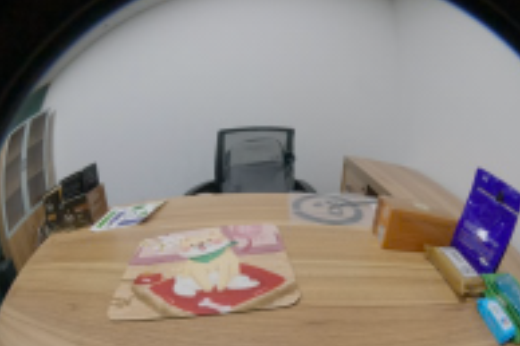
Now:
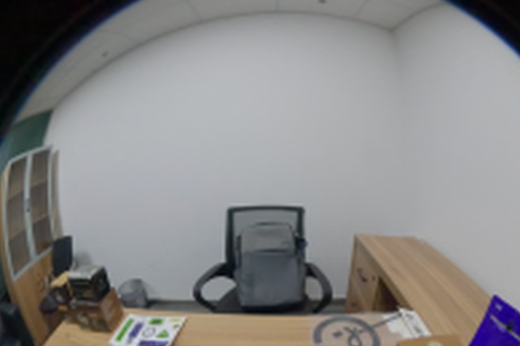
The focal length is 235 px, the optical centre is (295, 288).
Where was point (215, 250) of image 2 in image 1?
[205, 177]
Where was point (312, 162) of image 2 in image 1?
[304, 93]
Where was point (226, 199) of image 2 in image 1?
[217, 125]
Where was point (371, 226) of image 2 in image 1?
[363, 156]
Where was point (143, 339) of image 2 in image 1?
[123, 220]
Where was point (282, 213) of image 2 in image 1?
[272, 133]
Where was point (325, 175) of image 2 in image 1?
[318, 105]
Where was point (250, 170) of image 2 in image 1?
[243, 100]
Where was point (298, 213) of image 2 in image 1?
[288, 133]
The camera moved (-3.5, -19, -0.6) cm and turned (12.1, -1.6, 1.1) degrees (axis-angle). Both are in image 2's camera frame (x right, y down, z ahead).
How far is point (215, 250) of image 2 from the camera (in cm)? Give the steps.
In image 1: (205, 177)
Lens distortion: too large to triangulate
Depth ≈ 167.3 cm
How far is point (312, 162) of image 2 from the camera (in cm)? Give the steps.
In image 1: (304, 93)
Lens distortion: too large to triangulate
Depth ≈ 141.4 cm
